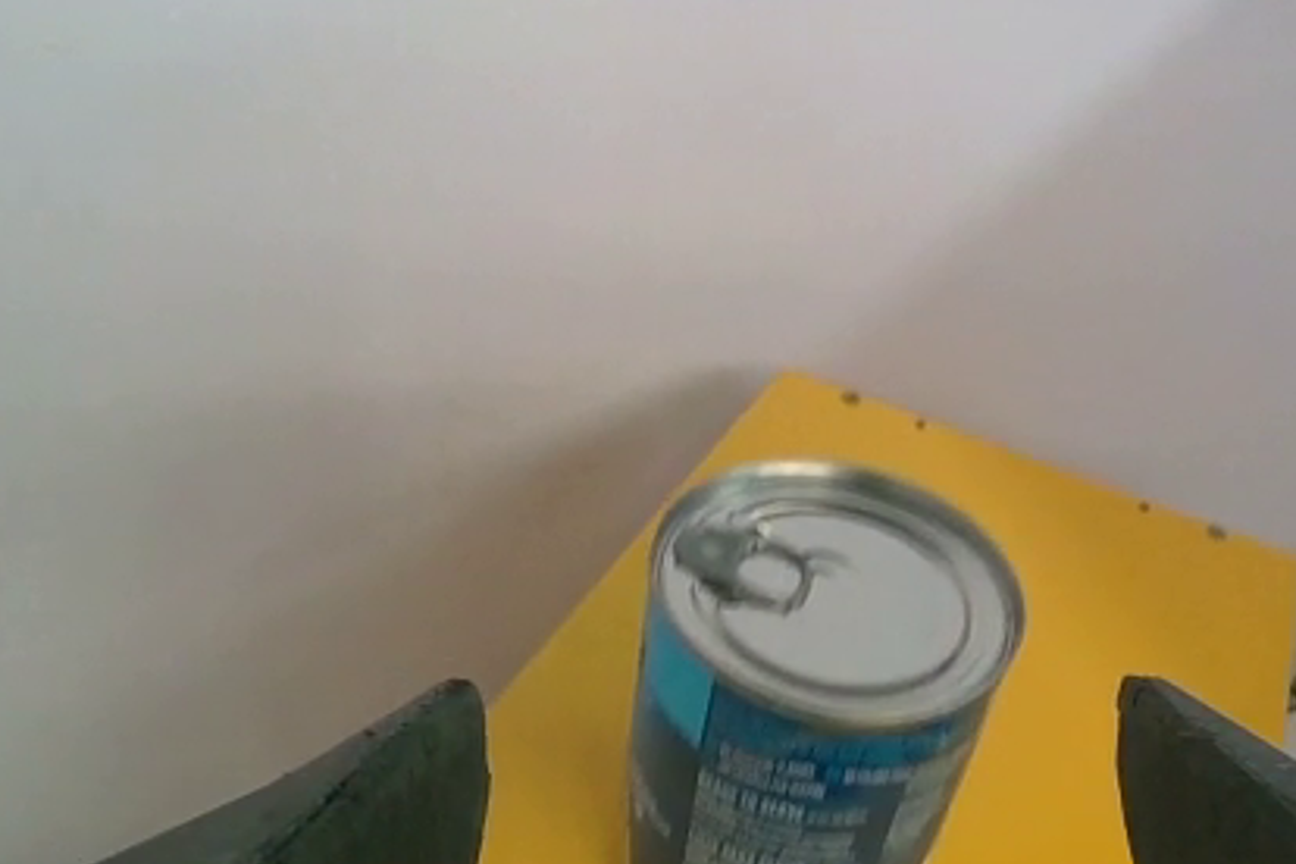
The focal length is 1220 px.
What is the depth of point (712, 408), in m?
0.603
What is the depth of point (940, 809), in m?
0.288
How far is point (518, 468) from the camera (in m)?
0.587
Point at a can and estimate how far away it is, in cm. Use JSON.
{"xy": [815, 718], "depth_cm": 25.0}
